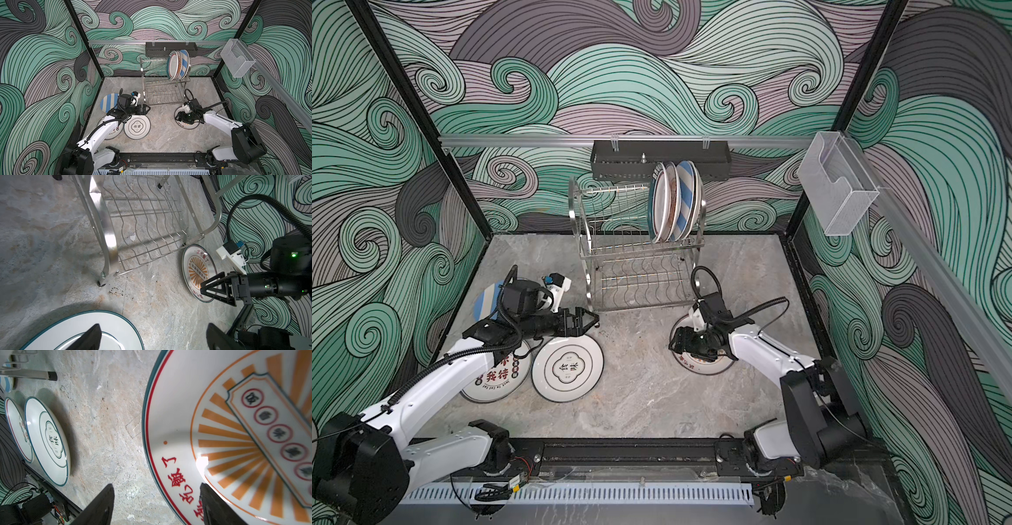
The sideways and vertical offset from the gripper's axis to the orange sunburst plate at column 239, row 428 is 68 mm to the right and 41 mm up.
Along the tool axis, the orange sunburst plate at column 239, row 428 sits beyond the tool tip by 21 mm.
